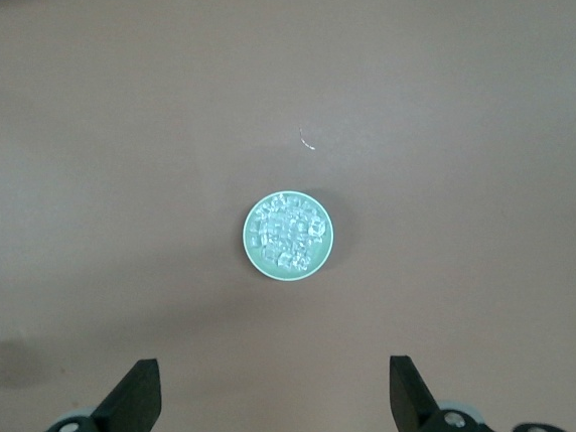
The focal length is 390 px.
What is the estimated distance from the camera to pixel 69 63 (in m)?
0.61

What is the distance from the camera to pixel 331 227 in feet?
1.92

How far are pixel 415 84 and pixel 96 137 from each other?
513mm

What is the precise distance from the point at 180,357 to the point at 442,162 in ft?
1.77

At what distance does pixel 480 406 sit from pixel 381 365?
197mm

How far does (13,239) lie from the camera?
63.3cm

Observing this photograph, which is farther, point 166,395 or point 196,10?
point 166,395

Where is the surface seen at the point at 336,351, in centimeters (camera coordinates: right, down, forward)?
(8.3, 23.0, 65.2)

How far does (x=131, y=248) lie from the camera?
0.64 metres

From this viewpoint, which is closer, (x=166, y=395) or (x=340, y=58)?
(x=340, y=58)

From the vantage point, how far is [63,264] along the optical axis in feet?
2.09

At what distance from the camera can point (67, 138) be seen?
0.62 meters

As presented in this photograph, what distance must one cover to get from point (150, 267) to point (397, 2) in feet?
1.90

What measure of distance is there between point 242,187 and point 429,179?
0.30 m

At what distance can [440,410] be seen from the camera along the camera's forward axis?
107 mm

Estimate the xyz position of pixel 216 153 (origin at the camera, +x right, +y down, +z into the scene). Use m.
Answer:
(-0.114, -0.099, 0.625)

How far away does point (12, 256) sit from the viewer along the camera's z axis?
0.64 metres

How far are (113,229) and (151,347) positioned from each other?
0.676 feet

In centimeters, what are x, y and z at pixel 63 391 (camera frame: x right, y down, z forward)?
(-37.4, 29.3, 65.4)

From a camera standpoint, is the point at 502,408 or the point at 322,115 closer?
the point at 322,115

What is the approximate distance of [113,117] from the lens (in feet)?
2.03
